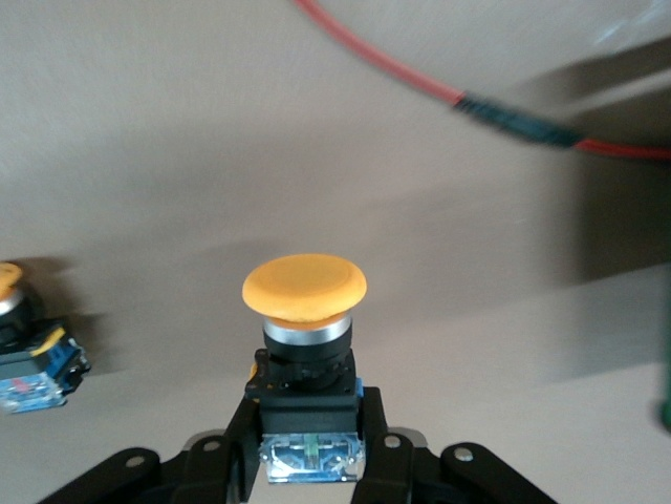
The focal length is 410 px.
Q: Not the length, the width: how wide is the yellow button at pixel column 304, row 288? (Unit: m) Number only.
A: 0.038
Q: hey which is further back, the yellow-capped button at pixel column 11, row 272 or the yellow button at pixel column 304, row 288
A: yellow-capped button
